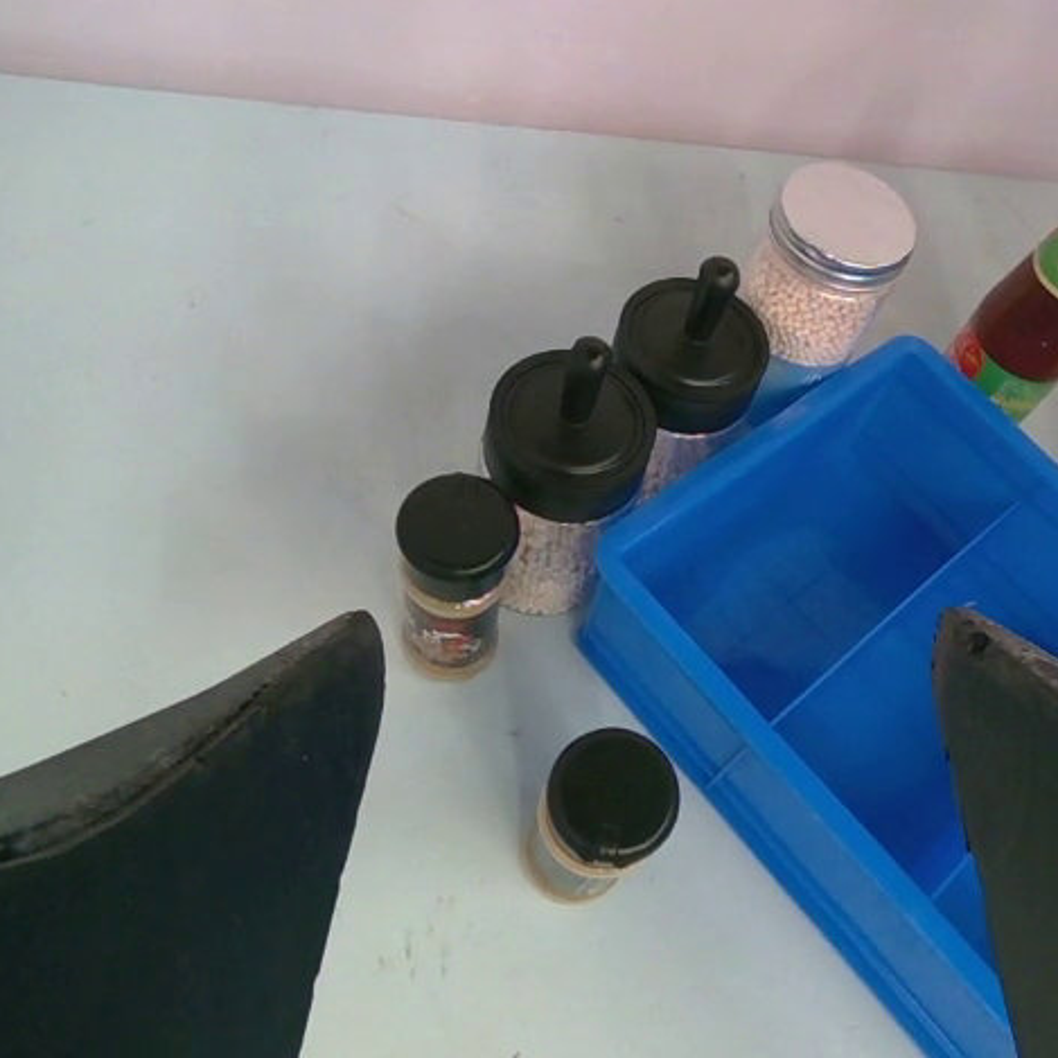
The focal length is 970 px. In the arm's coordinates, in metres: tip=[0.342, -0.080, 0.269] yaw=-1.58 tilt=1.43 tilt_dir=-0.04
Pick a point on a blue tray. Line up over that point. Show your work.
Blue tray: pixel (883, 510)
Where the gripper would land: (514, 915)
Offset right in the image ≈ 0.169 m
Offset up in the image ≈ 0.196 m
Image right, in the arm's axes = (cos(yaw), sin(yaw)) = (cos(-1.58), sin(-1.58)) = (-0.009, -1.000)
Image up, in the arm's axes = (-sin(yaw), cos(yaw)) = (1.000, -0.009)
Move = offset right * image right + offset up * image up = 0.169 * (-0.009, -1.000) + 0.196 * (1.000, -0.009) = (0.194, -0.171) m
Target = tip + move = (0.342, -0.080) + (0.194, -0.171) = (0.536, -0.251) m
Distance to move = sqrt(0.194^2 + (-0.171)^2) = 0.259 m
Lined up before the move (within 0.02 m)? 0.259 >= 0.02, so no
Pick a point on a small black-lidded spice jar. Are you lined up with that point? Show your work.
Small black-lidded spice jar: pixel (459, 533)
Where the gripper would land: (514, 915)
Offset right in the image ≈ -0.035 m
Offset up in the image ≈ 0.102 m
Image right, in the arm's axes = (cos(yaw), sin(yaw)) = (cos(-1.58), sin(-1.58)) = (-0.009, -1.000)
Image up, in the arm's axes = (-sin(yaw), cos(yaw)) = (1.000, -0.009)
Move = offset right * image right + offset up * image up = -0.035 * (-0.009, -1.000) + 0.102 * (1.000, -0.009) = (0.102, 0.034) m
Target = tip + move = (0.342, -0.080) + (0.102, 0.034) = (0.444, -0.046) m
Distance to move = sqrt(0.102^2 + 0.034^2) = 0.108 m
Lined up (within 0.02 m)? 0.108 >= 0.02, so no
